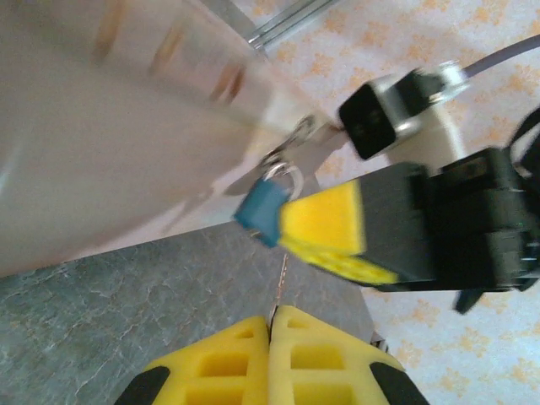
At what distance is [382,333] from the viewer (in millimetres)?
705

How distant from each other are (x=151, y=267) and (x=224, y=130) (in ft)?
0.505

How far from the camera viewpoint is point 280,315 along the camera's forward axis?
0.082 m

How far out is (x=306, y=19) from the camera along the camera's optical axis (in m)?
0.739

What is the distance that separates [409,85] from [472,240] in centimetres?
9.4

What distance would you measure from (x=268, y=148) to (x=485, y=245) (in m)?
0.106

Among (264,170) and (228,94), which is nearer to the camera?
(228,94)

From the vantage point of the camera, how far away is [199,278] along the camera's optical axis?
271 mm

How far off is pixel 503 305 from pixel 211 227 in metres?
0.603

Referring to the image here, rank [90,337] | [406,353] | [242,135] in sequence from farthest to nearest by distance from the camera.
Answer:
[406,353], [90,337], [242,135]

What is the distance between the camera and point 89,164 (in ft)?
0.275

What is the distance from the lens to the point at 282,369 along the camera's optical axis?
5.9 cm

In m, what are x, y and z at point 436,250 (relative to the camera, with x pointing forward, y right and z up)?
(0.166, 0.086, -0.024)

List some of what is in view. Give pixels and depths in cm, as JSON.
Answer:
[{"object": "key", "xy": [278, 283], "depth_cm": 38.3}, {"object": "padlock", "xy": [261, 211], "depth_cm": 15.0}]

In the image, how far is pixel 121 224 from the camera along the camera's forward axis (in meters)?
0.115

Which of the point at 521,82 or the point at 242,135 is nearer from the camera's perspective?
the point at 242,135

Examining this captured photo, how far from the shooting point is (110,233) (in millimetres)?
114

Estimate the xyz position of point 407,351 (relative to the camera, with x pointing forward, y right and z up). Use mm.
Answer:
(686, 294, -308)
